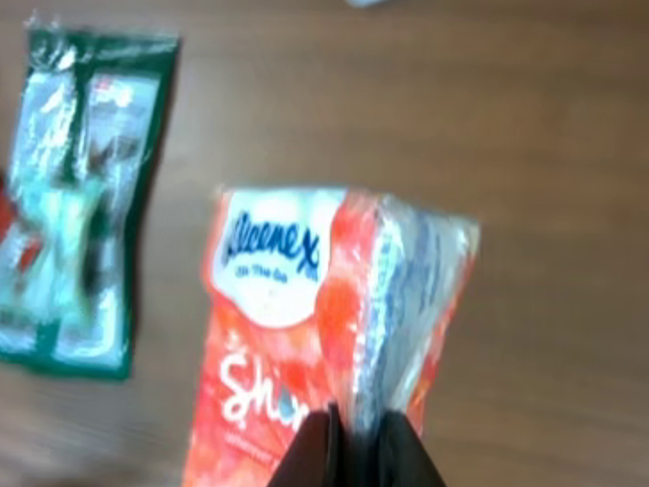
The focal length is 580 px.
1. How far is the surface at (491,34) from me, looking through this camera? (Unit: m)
0.416m.
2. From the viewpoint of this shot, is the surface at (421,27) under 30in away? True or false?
True.
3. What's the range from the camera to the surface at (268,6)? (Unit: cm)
46.5cm.
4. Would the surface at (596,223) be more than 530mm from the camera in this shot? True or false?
False.
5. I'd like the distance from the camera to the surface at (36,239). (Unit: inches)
18.6in.
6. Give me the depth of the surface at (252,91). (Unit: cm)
46.7cm.
